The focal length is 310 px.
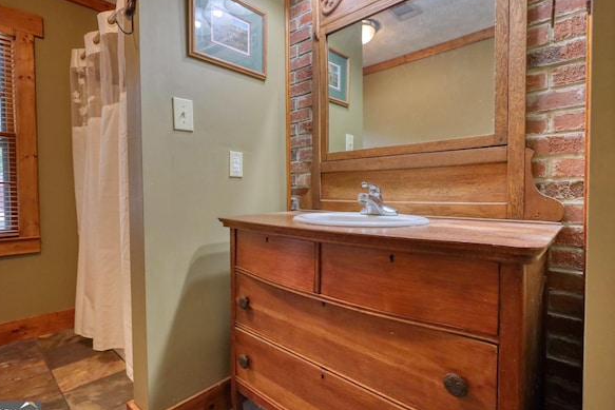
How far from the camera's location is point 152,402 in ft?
3.95

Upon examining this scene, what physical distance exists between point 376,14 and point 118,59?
1295 mm

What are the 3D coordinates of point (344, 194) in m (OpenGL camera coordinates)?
(0.18, 0.05, -1.49)

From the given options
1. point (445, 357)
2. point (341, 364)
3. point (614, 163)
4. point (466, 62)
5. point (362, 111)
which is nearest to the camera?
point (614, 163)

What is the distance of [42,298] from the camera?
214cm

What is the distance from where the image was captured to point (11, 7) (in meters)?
1.97

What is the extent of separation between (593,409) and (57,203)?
109 inches

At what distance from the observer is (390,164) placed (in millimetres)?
1299

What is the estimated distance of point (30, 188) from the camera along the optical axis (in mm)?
2056

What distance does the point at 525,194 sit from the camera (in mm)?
978

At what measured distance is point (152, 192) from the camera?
3.87 feet

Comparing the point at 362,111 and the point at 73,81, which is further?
the point at 73,81

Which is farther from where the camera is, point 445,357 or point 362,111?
point 362,111

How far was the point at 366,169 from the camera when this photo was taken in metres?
1.38

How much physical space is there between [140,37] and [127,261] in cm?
98

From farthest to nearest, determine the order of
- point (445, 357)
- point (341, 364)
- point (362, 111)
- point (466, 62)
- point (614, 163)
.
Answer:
point (362, 111)
point (466, 62)
point (341, 364)
point (445, 357)
point (614, 163)

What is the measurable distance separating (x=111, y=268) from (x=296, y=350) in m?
1.35

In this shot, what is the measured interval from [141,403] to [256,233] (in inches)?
32.4

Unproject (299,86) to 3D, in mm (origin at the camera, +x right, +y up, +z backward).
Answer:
(-44, 637, -1663)

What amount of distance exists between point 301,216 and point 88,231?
1433 millimetres

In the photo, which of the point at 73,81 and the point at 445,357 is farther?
the point at 73,81

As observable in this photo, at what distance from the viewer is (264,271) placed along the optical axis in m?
1.07

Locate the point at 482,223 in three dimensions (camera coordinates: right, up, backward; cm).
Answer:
(54, -6, -96)
